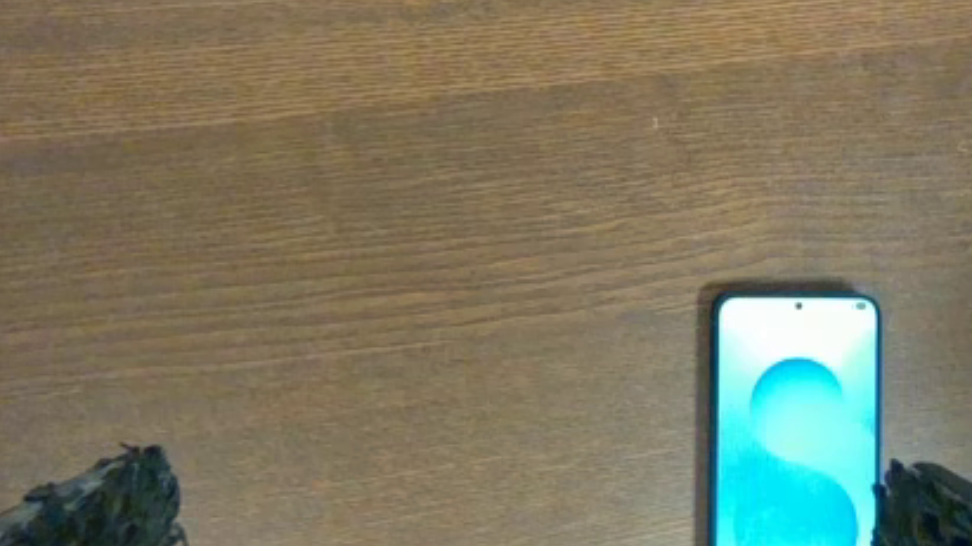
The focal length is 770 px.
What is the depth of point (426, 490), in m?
0.33
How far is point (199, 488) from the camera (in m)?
0.32
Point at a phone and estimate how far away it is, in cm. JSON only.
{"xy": [793, 341], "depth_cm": 34.1}
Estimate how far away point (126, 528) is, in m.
0.09
